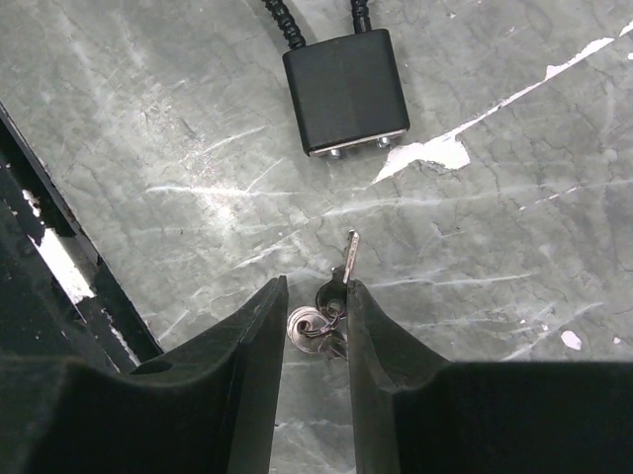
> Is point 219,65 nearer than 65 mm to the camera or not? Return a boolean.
False
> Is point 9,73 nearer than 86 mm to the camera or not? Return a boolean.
False
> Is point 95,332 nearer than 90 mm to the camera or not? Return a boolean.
False
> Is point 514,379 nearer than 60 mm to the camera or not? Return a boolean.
True
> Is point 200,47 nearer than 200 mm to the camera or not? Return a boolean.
True
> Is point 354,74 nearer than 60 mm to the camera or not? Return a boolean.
False
